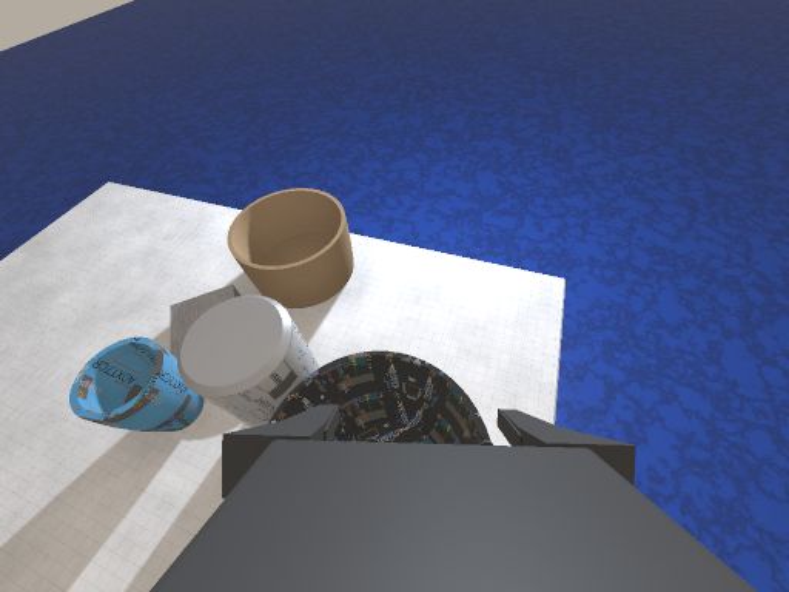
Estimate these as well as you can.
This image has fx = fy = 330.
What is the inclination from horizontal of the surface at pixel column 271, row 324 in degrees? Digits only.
0
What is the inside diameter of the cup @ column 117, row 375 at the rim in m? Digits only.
0.051
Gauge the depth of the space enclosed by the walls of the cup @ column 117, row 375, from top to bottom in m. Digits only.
0.074
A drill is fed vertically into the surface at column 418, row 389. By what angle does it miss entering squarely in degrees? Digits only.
86
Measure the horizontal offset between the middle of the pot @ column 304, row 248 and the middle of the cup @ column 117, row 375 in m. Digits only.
0.181
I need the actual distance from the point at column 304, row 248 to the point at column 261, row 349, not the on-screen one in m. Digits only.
0.227
